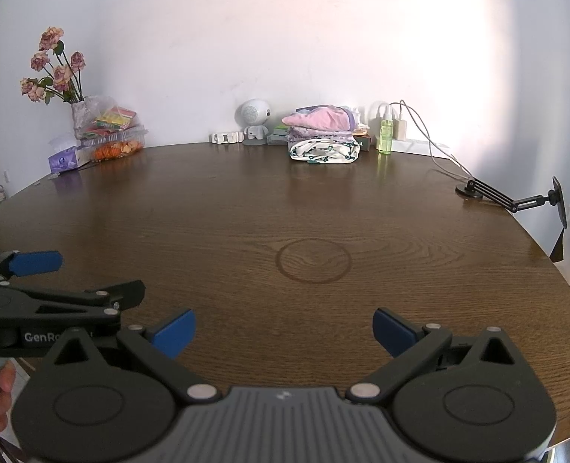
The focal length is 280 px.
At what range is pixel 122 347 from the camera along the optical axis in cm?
7.2

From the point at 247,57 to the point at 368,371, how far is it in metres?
0.839

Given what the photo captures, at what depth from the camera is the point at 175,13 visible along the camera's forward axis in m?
0.658

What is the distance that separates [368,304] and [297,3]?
0.812 meters

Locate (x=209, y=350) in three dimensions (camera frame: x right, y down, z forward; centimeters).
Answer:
(-5.7, 8.9, 19.2)

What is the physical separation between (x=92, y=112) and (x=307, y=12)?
768 millimetres

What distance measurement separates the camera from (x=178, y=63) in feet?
2.460

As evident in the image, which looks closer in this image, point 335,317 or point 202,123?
point 335,317

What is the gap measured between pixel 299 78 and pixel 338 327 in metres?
0.731

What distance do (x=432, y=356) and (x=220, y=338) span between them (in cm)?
17.1

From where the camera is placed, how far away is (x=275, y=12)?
628 mm

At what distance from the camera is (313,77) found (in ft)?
2.347

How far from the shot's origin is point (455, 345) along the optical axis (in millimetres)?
76

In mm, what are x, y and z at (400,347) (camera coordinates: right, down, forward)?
(44, 43, 92)

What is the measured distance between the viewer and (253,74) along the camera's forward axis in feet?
2.427

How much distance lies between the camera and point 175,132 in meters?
0.874

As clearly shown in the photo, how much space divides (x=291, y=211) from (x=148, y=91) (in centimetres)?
79.9

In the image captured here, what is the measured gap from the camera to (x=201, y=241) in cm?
32.6

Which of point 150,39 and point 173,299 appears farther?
point 150,39

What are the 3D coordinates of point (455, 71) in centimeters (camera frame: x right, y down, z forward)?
(49.2, -47.0, 60.0)

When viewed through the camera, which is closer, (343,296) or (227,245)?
(343,296)

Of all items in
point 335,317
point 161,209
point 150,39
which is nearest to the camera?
point 335,317

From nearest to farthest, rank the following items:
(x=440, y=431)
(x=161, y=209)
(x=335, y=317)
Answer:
(x=440, y=431) < (x=335, y=317) < (x=161, y=209)
